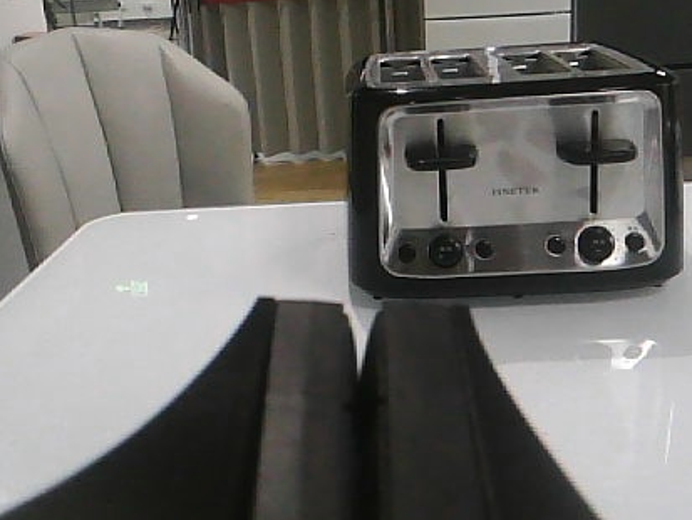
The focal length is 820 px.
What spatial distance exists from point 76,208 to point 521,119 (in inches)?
40.27

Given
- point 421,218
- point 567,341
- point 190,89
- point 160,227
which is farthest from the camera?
point 190,89

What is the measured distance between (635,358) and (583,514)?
0.51m

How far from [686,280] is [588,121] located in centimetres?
16.7

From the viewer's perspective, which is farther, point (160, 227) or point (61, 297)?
point (160, 227)

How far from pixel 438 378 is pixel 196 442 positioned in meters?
0.03

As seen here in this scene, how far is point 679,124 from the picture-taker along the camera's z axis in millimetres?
618

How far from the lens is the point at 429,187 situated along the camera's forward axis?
0.63 meters

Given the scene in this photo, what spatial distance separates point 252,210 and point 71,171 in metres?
0.62

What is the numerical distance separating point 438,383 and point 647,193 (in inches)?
22.60

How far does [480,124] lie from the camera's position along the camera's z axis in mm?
609

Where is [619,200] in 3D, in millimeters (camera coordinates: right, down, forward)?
(210, -46, 627)

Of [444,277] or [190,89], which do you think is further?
[190,89]

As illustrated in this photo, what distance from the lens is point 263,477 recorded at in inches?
3.24

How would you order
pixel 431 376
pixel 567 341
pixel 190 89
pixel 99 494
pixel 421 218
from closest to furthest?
pixel 99 494 → pixel 431 376 → pixel 567 341 → pixel 421 218 → pixel 190 89

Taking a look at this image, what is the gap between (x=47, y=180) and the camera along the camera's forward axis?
1370 mm

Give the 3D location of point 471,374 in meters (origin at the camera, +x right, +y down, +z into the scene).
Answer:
(0.015, 0.013, 0.099)

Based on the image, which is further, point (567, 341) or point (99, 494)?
point (567, 341)

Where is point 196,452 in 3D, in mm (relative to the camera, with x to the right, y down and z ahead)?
(-14, 18, 81)

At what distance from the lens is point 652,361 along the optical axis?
1.822 feet

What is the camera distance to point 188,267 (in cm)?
77.9

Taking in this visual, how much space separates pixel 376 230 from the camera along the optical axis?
64.3 cm

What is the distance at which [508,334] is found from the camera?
1.984ft
